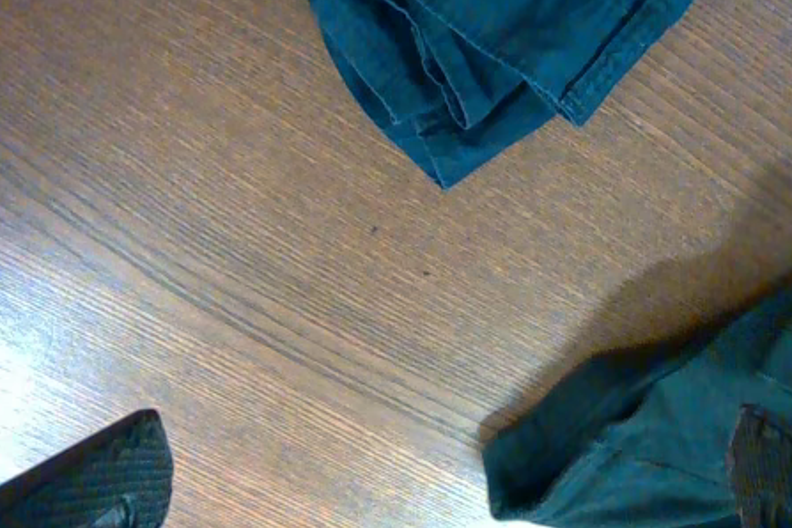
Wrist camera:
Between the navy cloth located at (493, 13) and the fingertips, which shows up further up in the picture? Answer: the navy cloth located at (493, 13)
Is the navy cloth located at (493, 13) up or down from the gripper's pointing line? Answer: up
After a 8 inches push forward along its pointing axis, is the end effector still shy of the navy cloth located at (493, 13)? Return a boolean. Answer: false
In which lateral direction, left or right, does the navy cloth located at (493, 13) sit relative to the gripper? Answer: right
